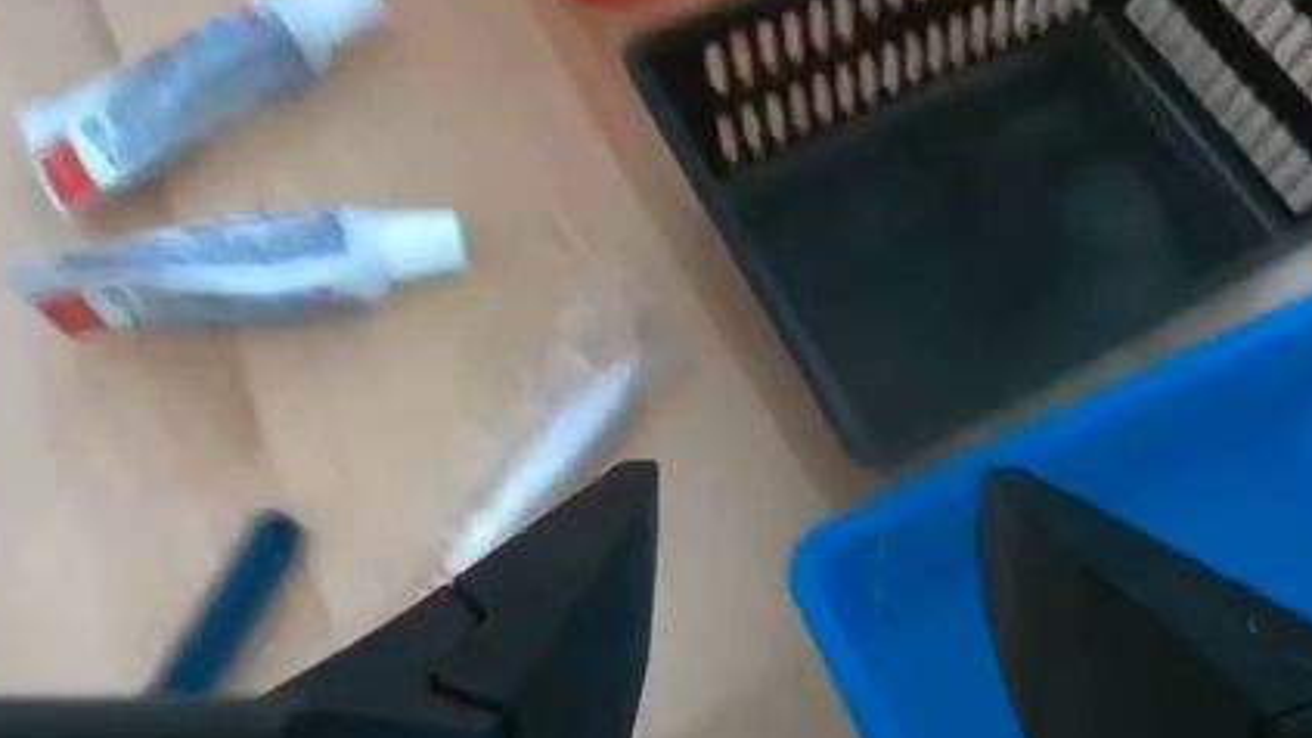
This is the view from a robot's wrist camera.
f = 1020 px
Judging from the image, the white tube at (286,265) is about 3.9 inches long.
From the image, the width of the white tube at (286,265) is estimated at 1.0 inches.
The segment joining the black bin at (1021,122) and the white tube at (286,265) has a length of 7.5 inches.
The white tube at (286,265) lies at roughly 9.4 inches from the camera.
